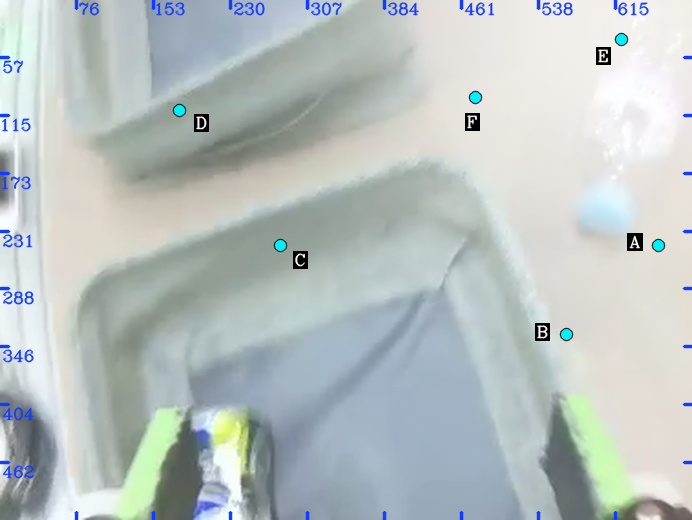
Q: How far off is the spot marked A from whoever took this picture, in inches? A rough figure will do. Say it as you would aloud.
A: fourteen inches
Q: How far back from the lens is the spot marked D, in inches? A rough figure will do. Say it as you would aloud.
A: fourteen inches
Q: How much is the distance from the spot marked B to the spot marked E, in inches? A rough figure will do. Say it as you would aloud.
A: nine inches
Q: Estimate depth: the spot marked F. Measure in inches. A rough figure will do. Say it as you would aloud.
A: sixteen inches
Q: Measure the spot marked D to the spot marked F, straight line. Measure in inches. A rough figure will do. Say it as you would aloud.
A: eight inches
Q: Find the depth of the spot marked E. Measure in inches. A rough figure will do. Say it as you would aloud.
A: sixteen inches
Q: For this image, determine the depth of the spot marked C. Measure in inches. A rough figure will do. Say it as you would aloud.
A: fourteen inches
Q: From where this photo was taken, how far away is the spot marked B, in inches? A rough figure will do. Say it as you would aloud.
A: fourteen inches
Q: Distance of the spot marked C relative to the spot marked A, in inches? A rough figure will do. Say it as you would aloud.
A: nine inches
